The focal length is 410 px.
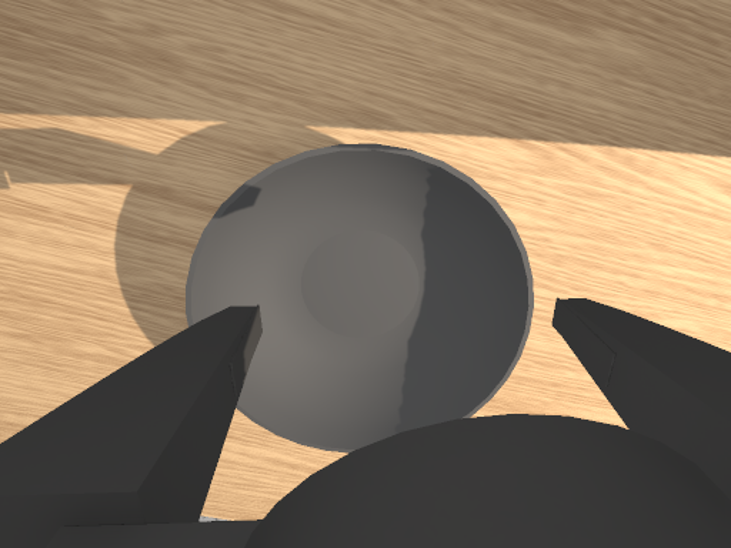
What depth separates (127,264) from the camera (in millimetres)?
270

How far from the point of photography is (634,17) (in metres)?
0.22

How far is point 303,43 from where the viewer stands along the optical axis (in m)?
0.22

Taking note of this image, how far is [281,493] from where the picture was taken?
1.158 feet

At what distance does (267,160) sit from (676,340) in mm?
216

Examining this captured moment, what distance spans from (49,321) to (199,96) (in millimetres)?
189

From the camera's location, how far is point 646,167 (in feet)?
0.83

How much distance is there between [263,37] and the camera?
0.730ft

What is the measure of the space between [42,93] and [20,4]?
4.2cm

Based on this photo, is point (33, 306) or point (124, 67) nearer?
point (124, 67)

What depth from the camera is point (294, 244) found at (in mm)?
262

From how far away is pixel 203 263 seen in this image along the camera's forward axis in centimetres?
22.1

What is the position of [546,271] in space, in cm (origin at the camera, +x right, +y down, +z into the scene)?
(12.2, -0.1, 28.0)

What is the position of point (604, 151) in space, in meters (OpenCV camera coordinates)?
(0.145, -0.074, 0.250)

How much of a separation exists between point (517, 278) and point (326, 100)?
0.15 m

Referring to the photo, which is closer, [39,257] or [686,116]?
[686,116]

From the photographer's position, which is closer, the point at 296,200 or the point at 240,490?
the point at 296,200

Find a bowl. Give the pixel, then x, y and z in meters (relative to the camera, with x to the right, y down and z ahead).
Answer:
(366,293), at (0.000, 0.013, 0.278)
